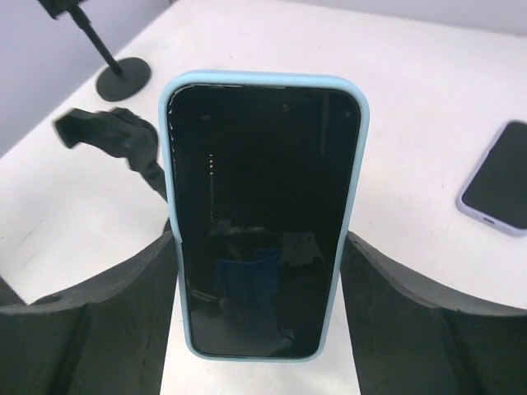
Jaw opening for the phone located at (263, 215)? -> About 75 mm, judging by the image.
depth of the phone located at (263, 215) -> 134 mm from the camera.
